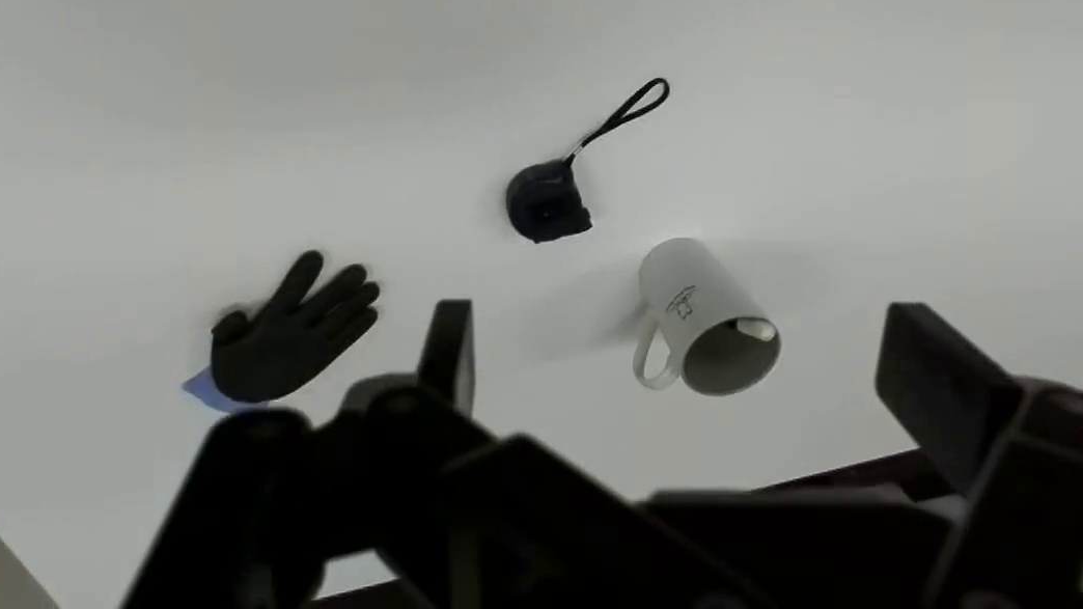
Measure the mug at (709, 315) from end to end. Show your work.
Real size ≈ 12.1 cm
Edges: (704, 393), (713, 254)
Size in the image = √((713 − 704)² + (393 − 254)²) = 139 px
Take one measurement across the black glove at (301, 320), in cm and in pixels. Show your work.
Real size ≈ 16.0 cm
Edges: (217, 388), (366, 270)
Size in the image = √((366 − 217)² + (388 − 270)²) = 190 px
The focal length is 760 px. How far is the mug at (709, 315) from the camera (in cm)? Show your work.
Depth = focal length × real size / size in the image = 760 × 12.1 / 139 = 66.2 cm
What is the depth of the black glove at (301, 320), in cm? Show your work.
Depth = focal length × real size / size in the image = 760 × 16.0 / 190 = 64.0 cm
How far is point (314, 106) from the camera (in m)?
0.551
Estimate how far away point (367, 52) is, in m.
0.539
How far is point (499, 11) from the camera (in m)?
0.544
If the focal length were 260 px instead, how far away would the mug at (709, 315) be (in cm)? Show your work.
Depth = focal length × real size / size in the image = 260 × 12.1 / 139 = 22.6 cm
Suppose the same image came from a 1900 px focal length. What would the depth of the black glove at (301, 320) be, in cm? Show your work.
Depth = focal length × real size / size in the image = 1900 × 16.0 / 190 = 160.0 cm
